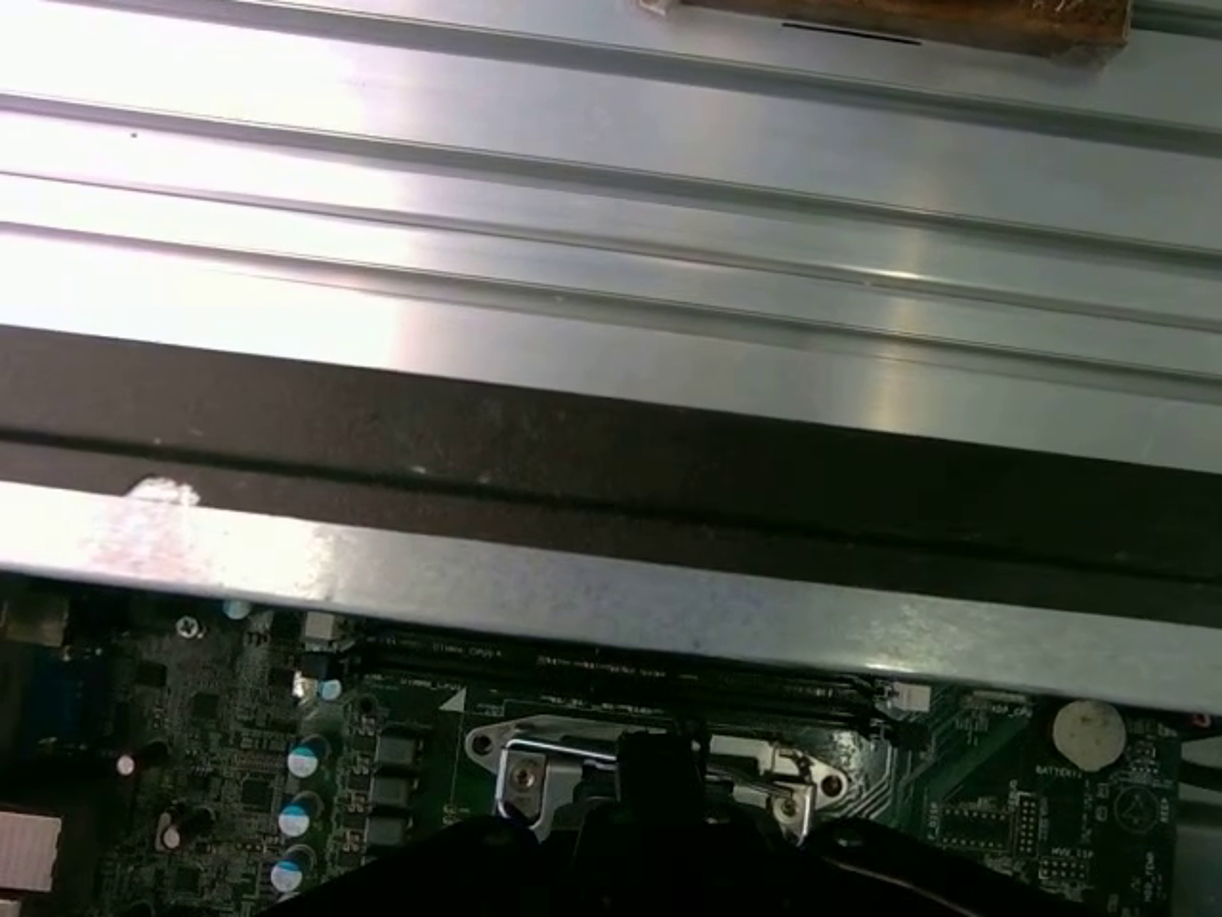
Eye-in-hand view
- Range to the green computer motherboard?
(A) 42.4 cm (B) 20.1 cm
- (B) 20.1 cm
